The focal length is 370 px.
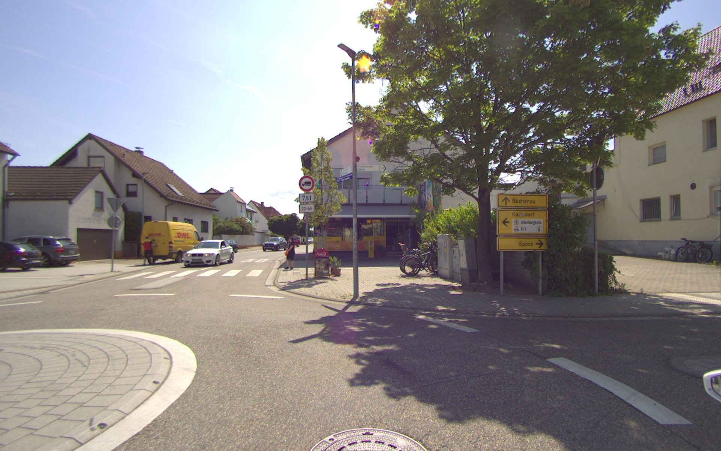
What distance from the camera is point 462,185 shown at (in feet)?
34.7

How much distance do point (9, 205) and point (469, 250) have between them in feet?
90.5

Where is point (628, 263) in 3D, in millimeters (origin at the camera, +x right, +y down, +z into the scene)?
(11886, 1528, 16574)

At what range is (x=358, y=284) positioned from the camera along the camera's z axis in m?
11.5

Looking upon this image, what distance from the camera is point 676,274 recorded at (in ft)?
42.3

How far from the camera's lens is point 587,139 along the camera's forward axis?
9922mm

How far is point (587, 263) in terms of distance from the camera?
33.2ft

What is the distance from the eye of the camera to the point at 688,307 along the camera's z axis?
7.71 metres

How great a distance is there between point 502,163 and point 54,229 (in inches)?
1030

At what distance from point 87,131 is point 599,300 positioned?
38.0m

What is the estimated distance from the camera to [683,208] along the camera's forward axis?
18.9 metres

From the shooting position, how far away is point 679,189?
62.7 ft

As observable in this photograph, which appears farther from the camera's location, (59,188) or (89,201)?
(89,201)

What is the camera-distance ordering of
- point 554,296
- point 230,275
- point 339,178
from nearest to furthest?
point 554,296 < point 339,178 < point 230,275

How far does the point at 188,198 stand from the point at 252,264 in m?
20.9

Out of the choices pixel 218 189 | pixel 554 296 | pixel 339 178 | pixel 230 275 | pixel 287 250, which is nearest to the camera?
pixel 554 296

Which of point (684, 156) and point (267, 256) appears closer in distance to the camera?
point (684, 156)

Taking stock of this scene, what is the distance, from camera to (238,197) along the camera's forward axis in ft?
184

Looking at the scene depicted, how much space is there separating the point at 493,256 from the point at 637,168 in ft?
51.7

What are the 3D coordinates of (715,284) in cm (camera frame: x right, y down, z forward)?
(1038, 158, 1090)

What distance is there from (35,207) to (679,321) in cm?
3075

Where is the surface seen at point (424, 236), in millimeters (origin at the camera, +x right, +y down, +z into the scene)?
(2901, 378, 17470)

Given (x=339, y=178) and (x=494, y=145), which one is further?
(x=494, y=145)
